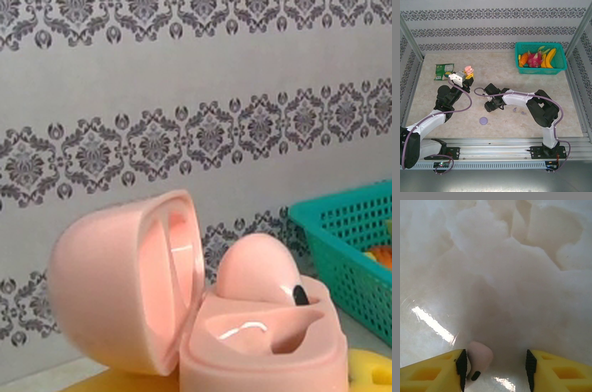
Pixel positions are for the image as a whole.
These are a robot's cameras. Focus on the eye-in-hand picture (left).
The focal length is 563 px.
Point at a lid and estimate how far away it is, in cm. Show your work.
Pixel: (124, 278)
Edge pixels: (116, 207), (141, 374)
Apparent span = sqrt((141 - 116)^2 + (374 - 207)^2) = 169 px
Actual span: about 2.1 cm
Distance = focal length * actual span / apparent span = 563 * 2.1 / 169 = 7.0 cm
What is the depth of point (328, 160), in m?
0.666
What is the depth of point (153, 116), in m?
0.535
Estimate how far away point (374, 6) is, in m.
0.644
